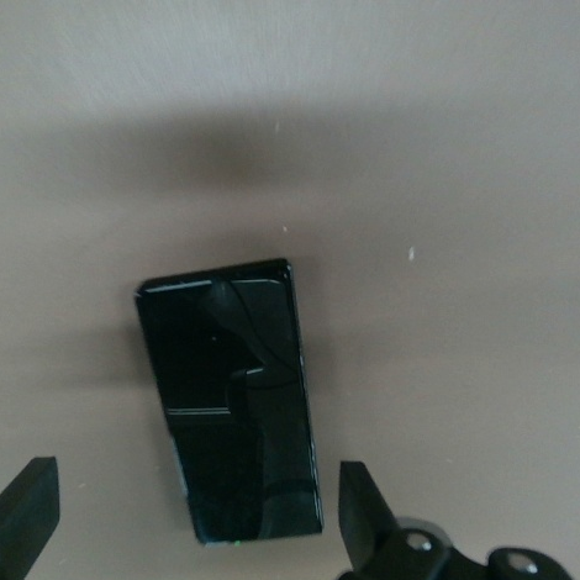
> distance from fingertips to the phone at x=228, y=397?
6.3 cm
